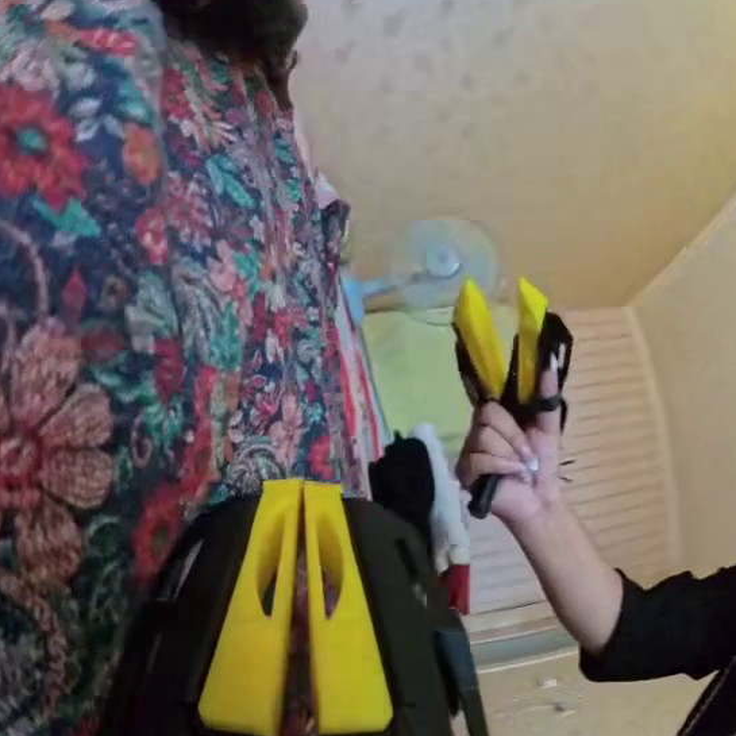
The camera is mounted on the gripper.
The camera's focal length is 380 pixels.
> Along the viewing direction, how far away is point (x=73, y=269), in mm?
120mm
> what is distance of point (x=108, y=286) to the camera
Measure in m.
0.139m
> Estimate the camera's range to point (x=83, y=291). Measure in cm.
12.4cm
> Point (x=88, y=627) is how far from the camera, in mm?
88mm
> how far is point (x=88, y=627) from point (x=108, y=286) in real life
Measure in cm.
13.7cm
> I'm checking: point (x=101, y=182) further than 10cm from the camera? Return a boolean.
true
